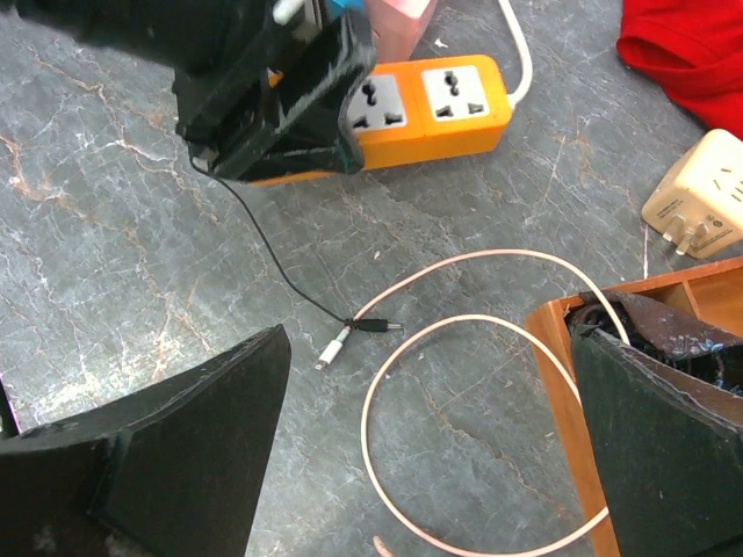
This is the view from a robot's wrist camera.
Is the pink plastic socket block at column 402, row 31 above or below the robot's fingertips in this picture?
above

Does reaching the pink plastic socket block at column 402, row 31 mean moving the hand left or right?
left

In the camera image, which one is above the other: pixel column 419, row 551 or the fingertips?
the fingertips

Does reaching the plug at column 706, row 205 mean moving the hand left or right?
right

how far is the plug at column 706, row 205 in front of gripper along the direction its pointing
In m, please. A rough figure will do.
0.15 meters

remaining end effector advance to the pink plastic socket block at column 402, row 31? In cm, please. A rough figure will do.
23 centimeters

